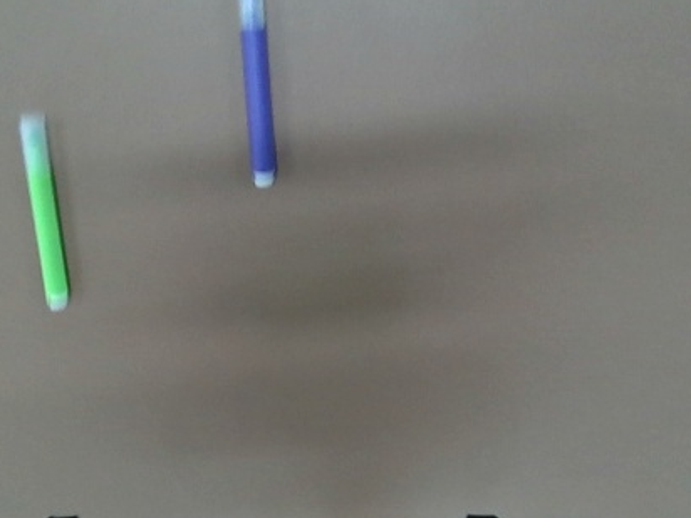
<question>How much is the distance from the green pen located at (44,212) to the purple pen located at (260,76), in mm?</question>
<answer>176mm</answer>
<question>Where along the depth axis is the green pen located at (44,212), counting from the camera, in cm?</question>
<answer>43.7cm</answer>
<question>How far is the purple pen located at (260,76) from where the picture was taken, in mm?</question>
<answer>406mm</answer>
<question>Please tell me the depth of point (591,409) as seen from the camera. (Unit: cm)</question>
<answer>51.1cm</answer>
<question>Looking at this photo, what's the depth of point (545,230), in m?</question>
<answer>0.453m</answer>
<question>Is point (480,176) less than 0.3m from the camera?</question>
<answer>Nope</answer>
